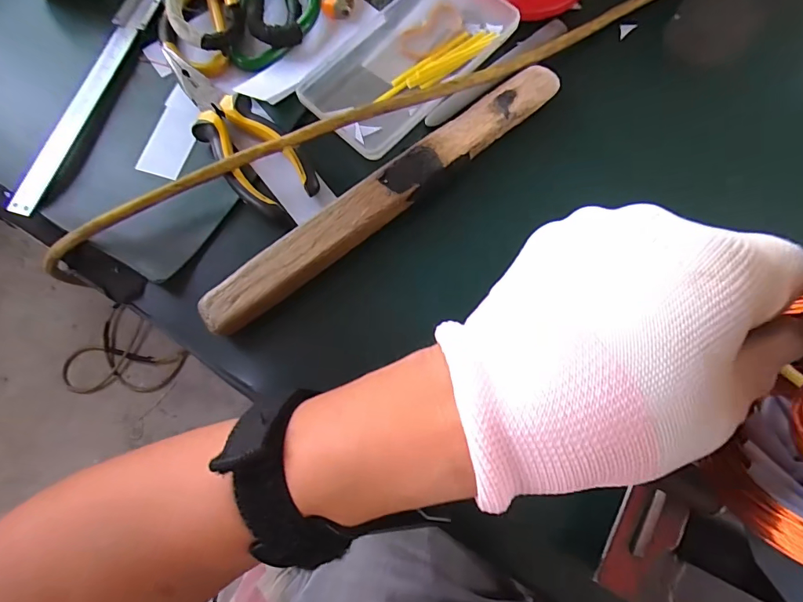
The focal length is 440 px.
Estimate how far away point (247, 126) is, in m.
0.297
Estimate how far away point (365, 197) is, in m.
0.278
